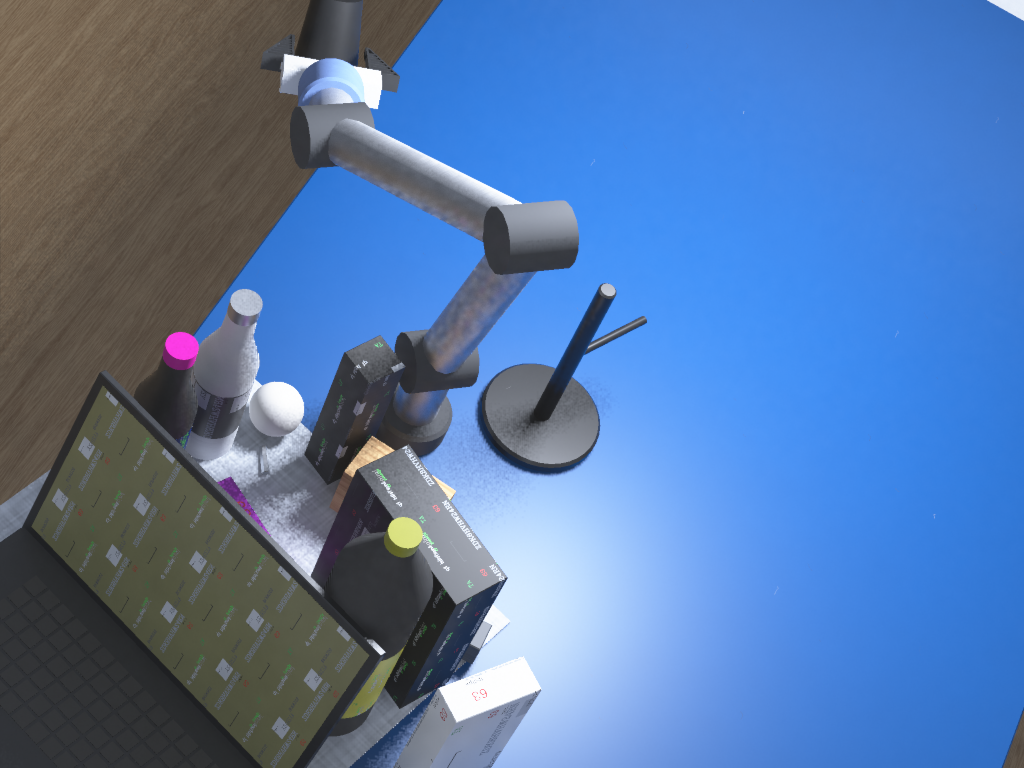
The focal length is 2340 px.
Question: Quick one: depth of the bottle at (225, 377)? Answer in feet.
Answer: 7.2 feet

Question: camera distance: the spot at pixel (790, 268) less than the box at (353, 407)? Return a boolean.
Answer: false

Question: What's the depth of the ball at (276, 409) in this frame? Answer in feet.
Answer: 7.6 feet

